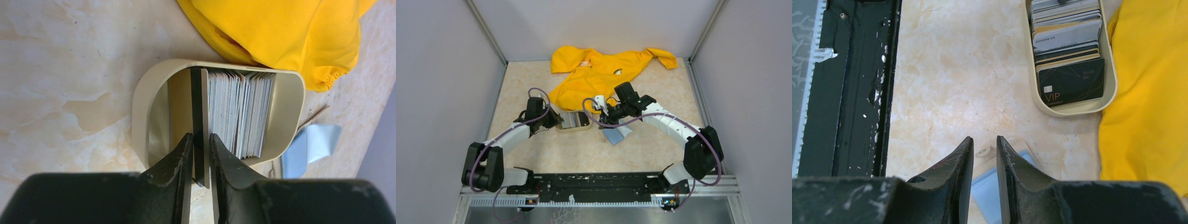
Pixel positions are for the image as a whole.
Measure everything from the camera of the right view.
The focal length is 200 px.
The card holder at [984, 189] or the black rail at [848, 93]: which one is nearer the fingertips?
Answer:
card holder
